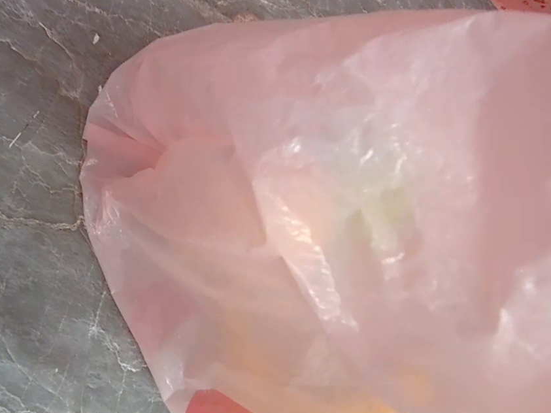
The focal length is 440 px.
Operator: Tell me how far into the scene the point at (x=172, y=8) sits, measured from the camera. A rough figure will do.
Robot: 28 centimeters
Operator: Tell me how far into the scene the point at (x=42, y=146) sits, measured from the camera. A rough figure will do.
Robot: 21 centimeters
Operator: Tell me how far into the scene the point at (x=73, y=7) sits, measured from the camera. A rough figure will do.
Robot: 24 centimeters
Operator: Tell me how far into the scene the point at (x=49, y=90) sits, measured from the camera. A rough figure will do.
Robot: 22 centimeters
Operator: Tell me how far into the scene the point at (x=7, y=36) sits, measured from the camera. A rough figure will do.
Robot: 21 centimeters
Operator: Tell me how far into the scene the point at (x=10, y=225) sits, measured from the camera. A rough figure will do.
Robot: 19 centimeters
